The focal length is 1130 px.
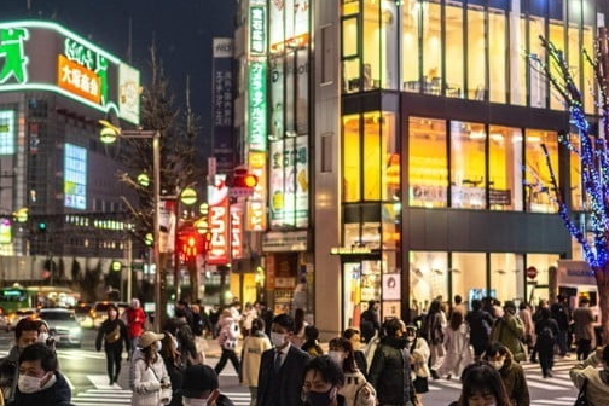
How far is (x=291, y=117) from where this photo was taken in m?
47.8

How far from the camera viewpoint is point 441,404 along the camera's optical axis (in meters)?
21.2

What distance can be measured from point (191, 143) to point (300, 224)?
16.1m

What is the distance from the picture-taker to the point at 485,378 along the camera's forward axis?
640 cm

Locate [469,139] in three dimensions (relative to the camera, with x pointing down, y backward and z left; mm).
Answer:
(-2589, -46544, -6675)

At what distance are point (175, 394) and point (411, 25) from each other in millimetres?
38377

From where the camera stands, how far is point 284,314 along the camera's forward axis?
1230 cm

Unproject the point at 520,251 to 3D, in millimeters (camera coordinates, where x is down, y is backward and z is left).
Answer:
(1994, -47303, -8815)

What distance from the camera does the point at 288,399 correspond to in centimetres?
1065

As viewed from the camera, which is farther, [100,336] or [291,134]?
[291,134]

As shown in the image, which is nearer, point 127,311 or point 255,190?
point 127,311

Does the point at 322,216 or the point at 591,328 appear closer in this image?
the point at 591,328

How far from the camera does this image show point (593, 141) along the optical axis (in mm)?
36239

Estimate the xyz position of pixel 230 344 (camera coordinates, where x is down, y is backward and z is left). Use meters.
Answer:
(3.51, -28.03, 1.84)

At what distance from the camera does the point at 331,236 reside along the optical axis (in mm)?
45323

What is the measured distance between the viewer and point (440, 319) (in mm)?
31228

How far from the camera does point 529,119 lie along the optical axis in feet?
158

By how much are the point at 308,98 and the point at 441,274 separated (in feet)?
29.4

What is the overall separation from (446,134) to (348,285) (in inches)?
285

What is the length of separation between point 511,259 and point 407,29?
10393 millimetres

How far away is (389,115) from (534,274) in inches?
321
